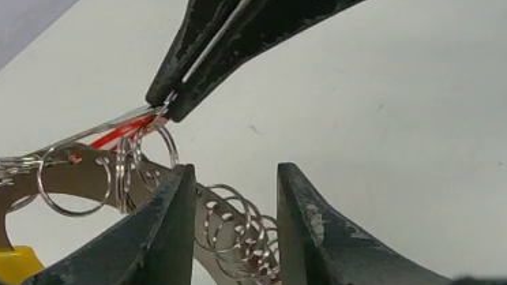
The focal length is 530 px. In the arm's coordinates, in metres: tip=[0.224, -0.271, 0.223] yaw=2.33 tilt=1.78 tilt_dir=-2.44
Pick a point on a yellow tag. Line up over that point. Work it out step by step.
Yellow tag: at (11, 266)
Where the gripper would land: (256, 227)
Gap right in the picture ≈ -0.086 m
Gap up in the picture ≈ 0.001 m
Picture right, in the arm's axes = (cos(yaw), sin(yaw)) = (cos(2.33), sin(2.33)) = (-0.688, 0.725)
Picture up, in the arm's axes = (-sin(yaw), cos(yaw)) = (-0.725, -0.688)
Move = gap right × picture right + gap up × picture up = -0.086 × (-0.688, 0.725) + 0.001 × (-0.725, -0.688) = (0.058, -0.063) m
New position = tip + move = (0.224, -0.271) + (0.058, -0.063) = (0.282, -0.334) m
Length of the move = √(0.058² + (-0.063)²) = 0.086 m
Lined up already (within 0.02 m)? 0.086 ≥ 0.02, so no
